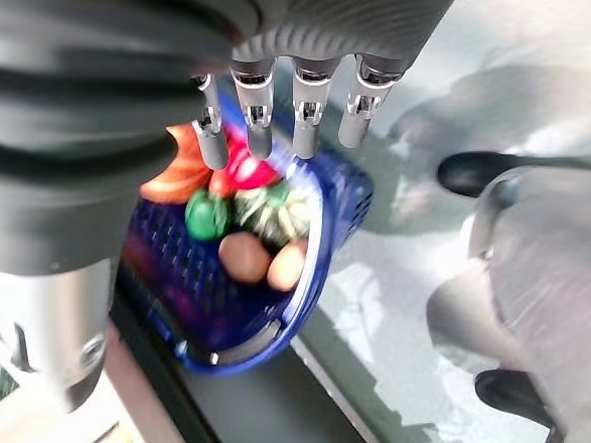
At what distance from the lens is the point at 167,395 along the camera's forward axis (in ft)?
1.20

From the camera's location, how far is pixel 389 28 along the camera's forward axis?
8.3cm

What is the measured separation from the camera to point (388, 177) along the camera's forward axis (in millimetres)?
633

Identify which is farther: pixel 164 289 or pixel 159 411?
pixel 164 289

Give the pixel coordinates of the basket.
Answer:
(314,263)

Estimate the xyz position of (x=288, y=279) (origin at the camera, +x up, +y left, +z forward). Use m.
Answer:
(-0.087, 0.012, 0.485)

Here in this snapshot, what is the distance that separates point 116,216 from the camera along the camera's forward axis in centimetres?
6.2

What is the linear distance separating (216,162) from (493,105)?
1.766ft

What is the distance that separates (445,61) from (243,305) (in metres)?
0.52

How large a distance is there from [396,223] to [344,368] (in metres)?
0.37

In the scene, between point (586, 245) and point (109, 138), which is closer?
point (109, 138)

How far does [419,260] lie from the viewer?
0.64 m

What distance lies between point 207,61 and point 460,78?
0.61m

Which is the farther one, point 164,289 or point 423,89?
point 423,89

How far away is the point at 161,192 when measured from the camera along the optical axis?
0.50 m

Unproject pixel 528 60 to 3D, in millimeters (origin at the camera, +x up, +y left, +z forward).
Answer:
(242, -349, 515)

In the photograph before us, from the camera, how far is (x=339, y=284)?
0.73 m

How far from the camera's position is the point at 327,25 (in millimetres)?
77
